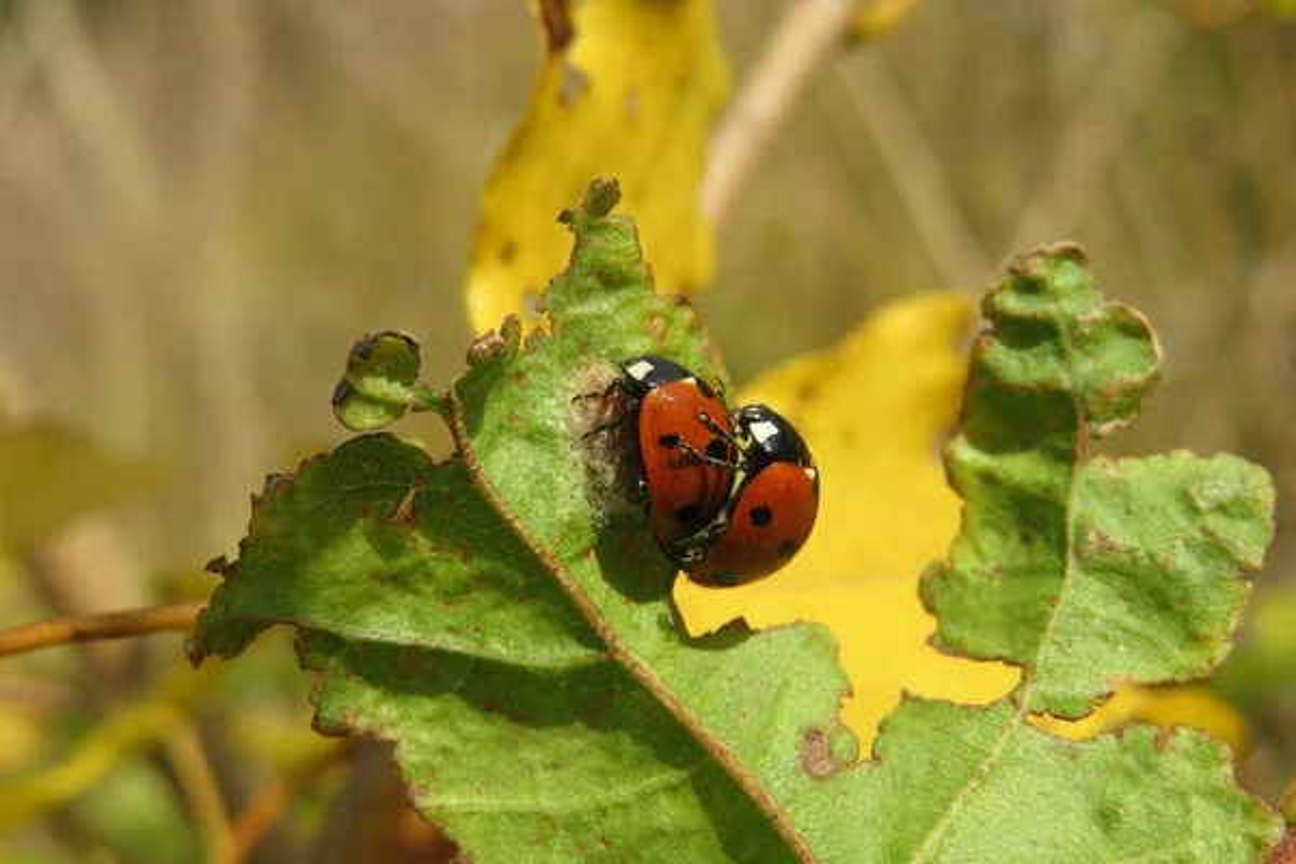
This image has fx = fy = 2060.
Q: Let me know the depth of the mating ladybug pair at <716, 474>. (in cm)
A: 7.8 cm
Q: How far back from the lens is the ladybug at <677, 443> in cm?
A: 7.6 cm
